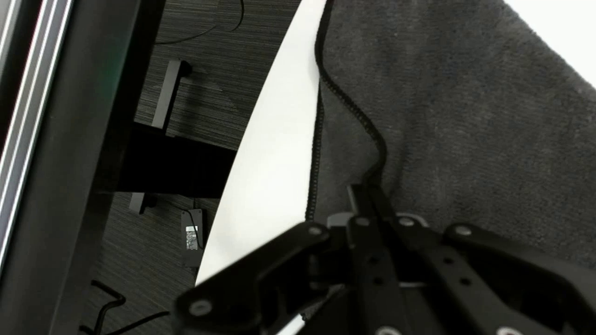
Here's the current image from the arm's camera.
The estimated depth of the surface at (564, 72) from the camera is 16.7 cm.
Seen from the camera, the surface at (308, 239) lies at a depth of 11.4 cm.
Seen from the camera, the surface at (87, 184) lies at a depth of 17.9 cm.
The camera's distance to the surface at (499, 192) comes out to 16.8 cm.
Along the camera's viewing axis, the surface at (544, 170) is 16.2 cm out.
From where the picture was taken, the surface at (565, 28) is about 17.6 cm away.
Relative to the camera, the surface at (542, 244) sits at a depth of 15.9 cm.
